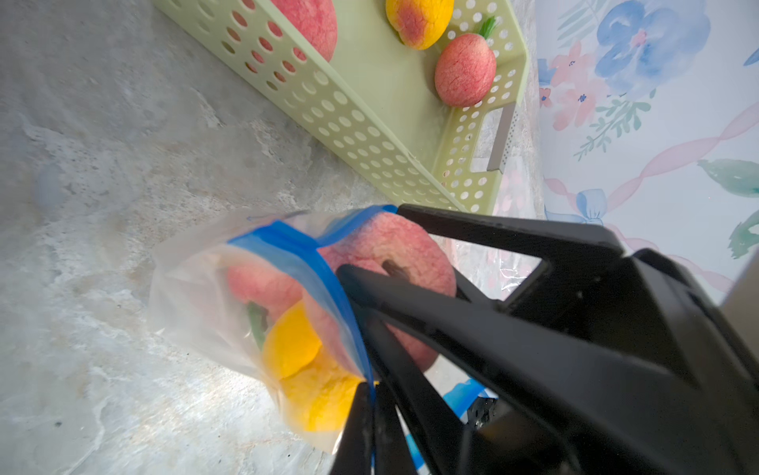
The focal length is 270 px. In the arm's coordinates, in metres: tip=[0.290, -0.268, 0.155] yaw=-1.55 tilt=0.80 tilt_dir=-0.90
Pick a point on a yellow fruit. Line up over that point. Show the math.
Yellow fruit: at (420, 18)
Where the gripper would land: (374, 392)
Error right in the image ~ 0.133 m
Error up in the image ~ 0.242 m
Image right, in the arm's axes = (cos(yaw), sin(yaw)) = (cos(-1.55), sin(-1.55)) = (0.021, -1.000)
Image up, in the arm's axes = (-sin(yaw), cos(yaw)) = (1.000, 0.021)
Move = error right * image right + error up * image up = 0.133 * (0.021, -1.000) + 0.242 * (1.000, 0.021) = (0.245, -0.128) m
Goal = tip + move = (0.290, -0.268) + (0.245, -0.128) = (0.535, -0.396) m
Distance to move = sqrt(0.245**2 + (-0.128)**2) = 0.276 m
Already lined up (within 0.02 m)? 0.276 >= 0.02, so no
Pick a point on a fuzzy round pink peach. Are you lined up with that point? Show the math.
Fuzzy round pink peach: at (391, 248)
Where the gripper would land: (374, 392)
Error right in the image ~ 0.009 m
Error up in the image ~ 0.048 m
Image right, in the arm's axes = (cos(yaw), sin(yaw)) = (cos(-1.55), sin(-1.55)) = (0.021, -1.000)
Image up, in the arm's axes = (-sin(yaw), cos(yaw)) = (1.000, 0.021)
Move = error right * image right + error up * image up = 0.009 * (0.021, -1.000) + 0.048 * (1.000, 0.021) = (0.048, -0.008) m
Goal = tip + move = (0.290, -0.268) + (0.048, -0.008) = (0.338, -0.276) m
Distance to move = sqrt(0.048**2 + (-0.008)**2) = 0.049 m
Lined up (within 0.02 m)? 0.049 >= 0.02, so no
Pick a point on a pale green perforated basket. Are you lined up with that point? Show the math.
Pale green perforated basket: at (370, 119)
Where the gripper would land: (374, 392)
Error right in the image ~ 0.045 m
Error up in the image ~ 0.120 m
Image right, in the arm's axes = (cos(yaw), sin(yaw)) = (cos(-1.55), sin(-1.55)) = (0.021, -1.000)
Image up, in the arm's axes = (-sin(yaw), cos(yaw)) = (1.000, 0.021)
Move = error right * image right + error up * image up = 0.045 * (0.021, -1.000) + 0.120 * (1.000, 0.021) = (0.121, -0.042) m
Goal = tip + move = (0.290, -0.268) + (0.121, -0.042) = (0.411, -0.310) m
Distance to move = sqrt(0.121**2 + (-0.042)**2) = 0.128 m
Lined up (within 0.02 m)? 0.128 >= 0.02, so no
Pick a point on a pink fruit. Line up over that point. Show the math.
Pink fruit: at (465, 70)
Where the gripper would land: (374, 392)
Error right in the image ~ 0.196 m
Error up in the image ~ 0.217 m
Image right, in the arm's axes = (cos(yaw), sin(yaw)) = (cos(-1.55), sin(-1.55)) = (0.021, -1.000)
Image up, in the arm's axes = (-sin(yaw), cos(yaw)) = (1.000, 0.021)
Move = error right * image right + error up * image up = 0.196 * (0.021, -1.000) + 0.217 * (1.000, 0.021) = (0.221, -0.191) m
Goal = tip + move = (0.290, -0.268) + (0.221, -0.191) = (0.511, -0.459) m
Distance to move = sqrt(0.221**2 + (-0.191)**2) = 0.292 m
Already lined up (within 0.02 m)? 0.292 >= 0.02, so no
